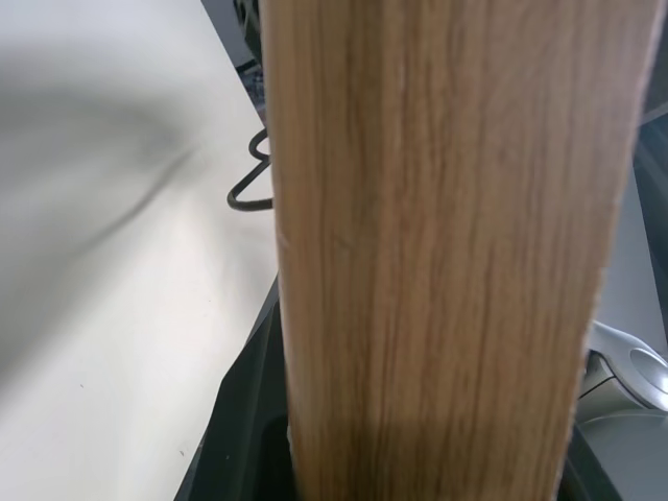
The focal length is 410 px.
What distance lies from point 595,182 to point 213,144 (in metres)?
0.439

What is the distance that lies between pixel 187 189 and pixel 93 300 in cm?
15.6

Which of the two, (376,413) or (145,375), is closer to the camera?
(376,413)

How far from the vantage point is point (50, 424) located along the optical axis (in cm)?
19.4

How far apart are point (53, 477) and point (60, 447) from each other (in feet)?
0.042

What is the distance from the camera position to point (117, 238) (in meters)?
0.274

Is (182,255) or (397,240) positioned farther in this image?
(182,255)

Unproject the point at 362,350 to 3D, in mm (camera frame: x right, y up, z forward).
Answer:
(4, -14, 59)

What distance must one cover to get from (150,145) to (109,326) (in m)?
0.168

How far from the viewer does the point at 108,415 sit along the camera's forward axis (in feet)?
0.728

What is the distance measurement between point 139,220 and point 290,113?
280mm

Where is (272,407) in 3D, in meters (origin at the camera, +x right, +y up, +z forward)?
(-0.010, -0.026, 0.068)

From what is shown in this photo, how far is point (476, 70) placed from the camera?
0.159 ft

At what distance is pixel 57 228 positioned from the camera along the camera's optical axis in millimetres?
234

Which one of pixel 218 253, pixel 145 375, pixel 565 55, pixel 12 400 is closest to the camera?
pixel 565 55

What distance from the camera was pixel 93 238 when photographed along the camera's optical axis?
25.5cm

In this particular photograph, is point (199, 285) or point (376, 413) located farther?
point (199, 285)

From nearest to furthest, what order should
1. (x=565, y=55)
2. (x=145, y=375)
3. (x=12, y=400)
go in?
(x=565, y=55)
(x=12, y=400)
(x=145, y=375)

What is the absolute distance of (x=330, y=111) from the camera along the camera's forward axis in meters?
0.051

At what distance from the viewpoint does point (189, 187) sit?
372 mm

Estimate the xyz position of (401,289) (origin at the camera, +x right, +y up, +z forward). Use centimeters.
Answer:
(0.9, -0.5, 5.7)

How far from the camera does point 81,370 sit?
8.55 inches

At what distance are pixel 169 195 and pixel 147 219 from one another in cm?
4.2
